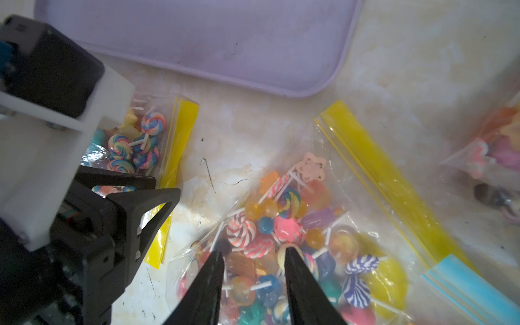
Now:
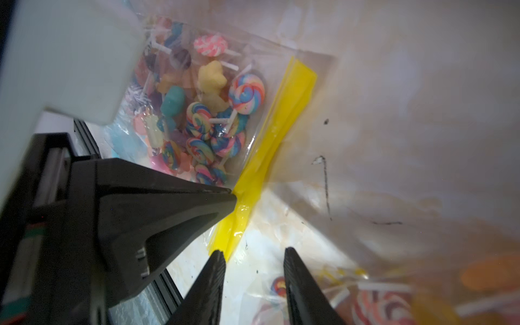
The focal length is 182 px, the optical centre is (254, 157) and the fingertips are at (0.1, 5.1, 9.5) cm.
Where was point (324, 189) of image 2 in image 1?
[208, 176]
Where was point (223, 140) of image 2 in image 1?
[143, 157]
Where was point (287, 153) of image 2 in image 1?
[185, 163]
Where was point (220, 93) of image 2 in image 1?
[134, 126]
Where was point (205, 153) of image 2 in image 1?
[127, 168]
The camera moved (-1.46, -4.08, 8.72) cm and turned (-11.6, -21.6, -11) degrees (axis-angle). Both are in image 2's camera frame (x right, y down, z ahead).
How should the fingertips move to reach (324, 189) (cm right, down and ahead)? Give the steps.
Same point in image 1: (208, 176)
Lens distortion: small
Corrected for the turn = (208, 176) rotated by (11.6, 21.6, 11) degrees = (278, 136)
Disparity in y = 136 - 189 = -53 px
Pixels from centre = 136 - 157 = -21 px
Depth = (focal length * move down - pixels from centre * move ahead) / disparity = (182 * (-4.08) - (-21) * 8.72) / (-53) = (-742.56 - (-183.12)) / (-53) = -559.44 / (-53) = 10.6 cm
Right of the camera = (x - centre x) * depth / focal length = (324 - 254) * 10.6 / 182 = 4.1 cm
Down from the camera = (y - centre y) * depth / focal length = (189 - 157) * 10.6 / 182 = 1.9 cm
From the fingertips = (right, down, depth) - fingertips = (4.1, 1.9, 10.6) - (0.1, 5.1, 9.5) = (4.0, -3.2, 1.1) cm
Would closing now pinch that exact spot? no
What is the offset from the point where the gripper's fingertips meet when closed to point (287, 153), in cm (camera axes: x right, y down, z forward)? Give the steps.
Same point in image 1: (185, 163)
Lens distortion: small
Corrected for the turn = (185, 163) rotated by (11.6, 21.6, 11) degrees = (260, 120)
Disparity in y = 120 - 153 = -33 px
Pixels from centre = 120 - 157 = -37 px
Depth = (focal length * move down - pixels from centre * move ahead) / disparity = (182 * (-4.08) - (-37) * 8.72) / (-33) = (-742.56 - (-322.64)) / (-33) = -419.92 / (-33) = 12.7 cm
Right of the camera = (x - centre x) * depth / focal length = (287 - 254) * 12.7 / 182 = 2.3 cm
Down from the camera = (y - centre y) * depth / focal length = (153 - 157) * 12.7 / 182 = -0.3 cm
From the fingertips = (right, down, depth) - fingertips = (2.3, -0.3, 12.7) - (0.1, 5.1, 9.5) = (2.2, -5.4, 3.2) cm
Would closing now pinch that exact spot? no
